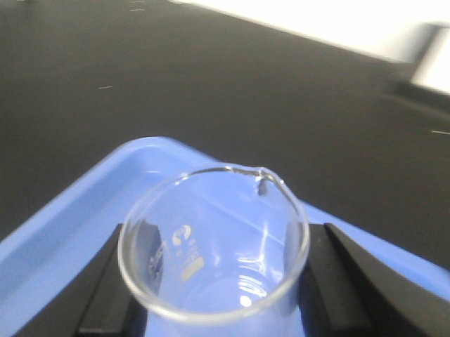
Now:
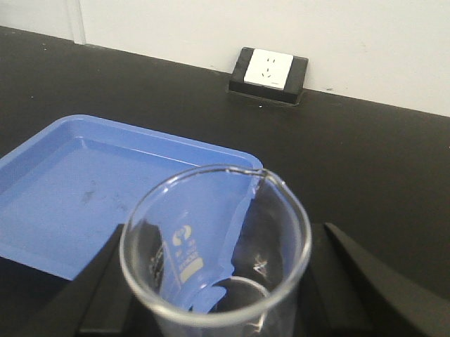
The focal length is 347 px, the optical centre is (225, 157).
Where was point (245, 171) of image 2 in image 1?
moved
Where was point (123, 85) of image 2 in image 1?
[226, 74]
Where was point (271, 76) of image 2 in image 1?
out of view
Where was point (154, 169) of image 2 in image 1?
hidden
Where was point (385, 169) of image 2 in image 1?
out of view
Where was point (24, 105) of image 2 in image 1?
[93, 99]
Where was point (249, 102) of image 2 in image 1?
[423, 124]
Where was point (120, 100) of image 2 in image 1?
[220, 102]
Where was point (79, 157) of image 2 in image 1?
hidden
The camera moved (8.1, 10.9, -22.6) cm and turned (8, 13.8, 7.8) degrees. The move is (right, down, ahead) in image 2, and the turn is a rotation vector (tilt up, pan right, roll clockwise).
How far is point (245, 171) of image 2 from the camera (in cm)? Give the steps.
In image 1: it moved, so can't triangulate
Estimated depth ≈ 12.2 cm
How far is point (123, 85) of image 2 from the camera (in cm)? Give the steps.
In image 1: (226, 74)
Lens distortion: small
Without the rotation = (226, 74) rotated by (-8, -13.8, -7.8) degrees = (134, 129)
Disparity in y = 129 − 85 = 44 px
Pixels from centre = 129 − 157 = -28 px
Depth = (focal length × move down − pixels from centre × move ahead) ÷ disparity = (347 × 10.9 − (-28) × (-22.6)) ÷ 44 = (3782.3 − 632.8) ÷ 44 = 3149.5 ÷ 44 = 71.6 cm
